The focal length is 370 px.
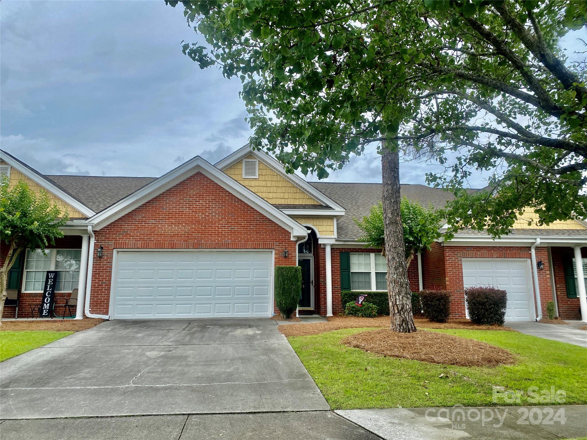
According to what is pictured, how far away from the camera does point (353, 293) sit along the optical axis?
14.1m

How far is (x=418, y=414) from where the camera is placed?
443cm

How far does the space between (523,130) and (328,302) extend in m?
9.77

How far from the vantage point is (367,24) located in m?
6.44

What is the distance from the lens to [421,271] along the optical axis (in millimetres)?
15281

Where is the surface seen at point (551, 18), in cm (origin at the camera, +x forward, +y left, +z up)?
(508, -356, 278)

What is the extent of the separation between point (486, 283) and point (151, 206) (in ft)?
41.2

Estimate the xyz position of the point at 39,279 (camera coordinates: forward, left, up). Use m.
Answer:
(12.88, 8.89, -2.09)

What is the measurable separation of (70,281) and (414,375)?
12.1 metres

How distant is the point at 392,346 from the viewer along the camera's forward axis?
288 inches

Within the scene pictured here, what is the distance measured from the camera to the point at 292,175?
15133 millimetres

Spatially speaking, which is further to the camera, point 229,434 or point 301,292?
point 301,292

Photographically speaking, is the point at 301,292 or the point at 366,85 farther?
the point at 301,292

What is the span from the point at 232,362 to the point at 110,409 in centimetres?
248

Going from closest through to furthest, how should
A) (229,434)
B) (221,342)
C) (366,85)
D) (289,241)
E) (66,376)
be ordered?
(229,434)
(366,85)
(66,376)
(221,342)
(289,241)

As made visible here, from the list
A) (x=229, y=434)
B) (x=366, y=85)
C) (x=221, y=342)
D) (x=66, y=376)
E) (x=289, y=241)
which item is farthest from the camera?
(x=289, y=241)

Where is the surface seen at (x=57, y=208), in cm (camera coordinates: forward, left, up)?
(1215, 778, 39)

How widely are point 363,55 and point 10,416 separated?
634cm

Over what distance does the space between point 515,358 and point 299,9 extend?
7.09 meters

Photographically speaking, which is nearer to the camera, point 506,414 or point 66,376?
point 506,414

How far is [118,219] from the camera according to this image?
12156 millimetres

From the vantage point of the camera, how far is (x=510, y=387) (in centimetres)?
540

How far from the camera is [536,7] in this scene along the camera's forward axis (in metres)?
4.09
